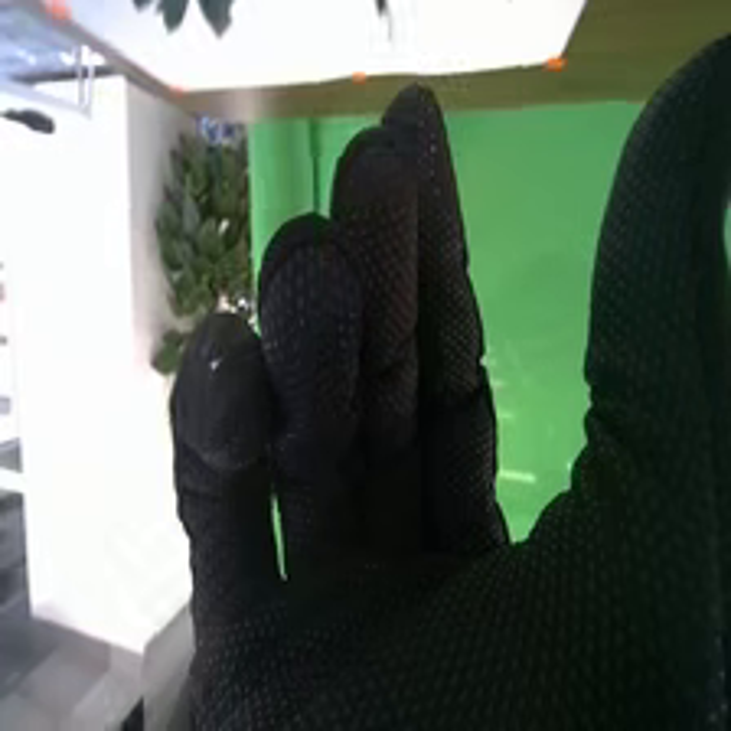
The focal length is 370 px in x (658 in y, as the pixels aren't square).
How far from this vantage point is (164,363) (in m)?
2.884

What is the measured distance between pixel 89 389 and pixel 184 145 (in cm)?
123.0

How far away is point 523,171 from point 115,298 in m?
2.709

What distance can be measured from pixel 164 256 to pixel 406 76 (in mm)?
3036

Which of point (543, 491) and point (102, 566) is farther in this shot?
point (102, 566)

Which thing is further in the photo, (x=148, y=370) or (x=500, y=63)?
(x=148, y=370)

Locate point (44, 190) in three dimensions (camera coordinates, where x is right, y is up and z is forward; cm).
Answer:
(-215.0, 64.2, 241.8)

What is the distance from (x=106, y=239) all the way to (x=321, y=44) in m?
2.919

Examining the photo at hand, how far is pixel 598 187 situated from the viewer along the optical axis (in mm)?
977

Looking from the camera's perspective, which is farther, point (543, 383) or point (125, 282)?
point (125, 282)

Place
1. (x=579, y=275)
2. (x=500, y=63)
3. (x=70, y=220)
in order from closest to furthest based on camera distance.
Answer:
(x=500, y=63), (x=579, y=275), (x=70, y=220)

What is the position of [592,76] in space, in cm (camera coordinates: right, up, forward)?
(15.6, 11.3, 25.5)

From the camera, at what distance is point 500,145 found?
1.020 metres

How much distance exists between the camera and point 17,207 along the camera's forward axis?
2418 mm

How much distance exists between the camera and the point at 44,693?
111.47 inches

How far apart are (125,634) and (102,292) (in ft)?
4.944

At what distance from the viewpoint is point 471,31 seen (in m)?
0.217

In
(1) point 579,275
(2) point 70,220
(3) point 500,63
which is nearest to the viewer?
(3) point 500,63

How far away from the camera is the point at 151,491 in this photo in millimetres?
2879

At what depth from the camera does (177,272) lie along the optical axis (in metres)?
2.820

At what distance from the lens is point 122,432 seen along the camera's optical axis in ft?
8.801

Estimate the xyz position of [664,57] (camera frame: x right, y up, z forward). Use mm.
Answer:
(188, 110, 233)

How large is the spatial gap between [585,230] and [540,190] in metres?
0.134
